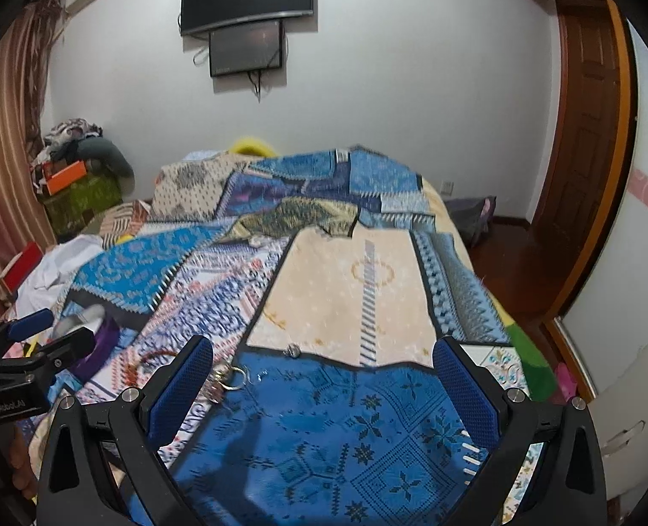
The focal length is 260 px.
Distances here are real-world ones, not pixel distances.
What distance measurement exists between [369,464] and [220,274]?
0.924 ft

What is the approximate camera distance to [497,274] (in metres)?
1.29

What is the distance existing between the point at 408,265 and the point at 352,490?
0.27 meters

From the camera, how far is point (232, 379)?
0.17 metres

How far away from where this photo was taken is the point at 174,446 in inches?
4.42

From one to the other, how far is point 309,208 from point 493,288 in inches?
47.20

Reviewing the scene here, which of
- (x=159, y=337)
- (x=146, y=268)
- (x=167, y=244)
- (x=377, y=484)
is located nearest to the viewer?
(x=377, y=484)

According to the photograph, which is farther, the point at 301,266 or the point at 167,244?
the point at 167,244

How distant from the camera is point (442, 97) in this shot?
46.66 inches

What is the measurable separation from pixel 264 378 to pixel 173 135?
1640mm

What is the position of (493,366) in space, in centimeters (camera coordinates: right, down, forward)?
(15.1, 9.1, 18.4)

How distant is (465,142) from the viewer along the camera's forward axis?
134.5 cm

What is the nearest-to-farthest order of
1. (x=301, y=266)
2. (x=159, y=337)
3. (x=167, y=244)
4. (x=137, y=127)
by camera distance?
(x=159, y=337), (x=301, y=266), (x=167, y=244), (x=137, y=127)

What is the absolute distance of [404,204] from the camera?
1.921ft

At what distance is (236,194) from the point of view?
643mm

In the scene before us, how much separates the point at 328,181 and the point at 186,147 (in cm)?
116.0

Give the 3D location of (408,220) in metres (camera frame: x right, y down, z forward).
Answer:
(0.182, -0.092, 0.537)

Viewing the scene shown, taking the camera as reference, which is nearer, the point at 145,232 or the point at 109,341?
the point at 109,341

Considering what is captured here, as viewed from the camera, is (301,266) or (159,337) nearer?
(159,337)

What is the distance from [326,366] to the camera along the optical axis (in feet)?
0.61

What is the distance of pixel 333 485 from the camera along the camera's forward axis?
103 mm

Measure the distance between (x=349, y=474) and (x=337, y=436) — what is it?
1.01 inches

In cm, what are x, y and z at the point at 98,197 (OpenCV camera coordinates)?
(-140.8, -41.7, 115.0)
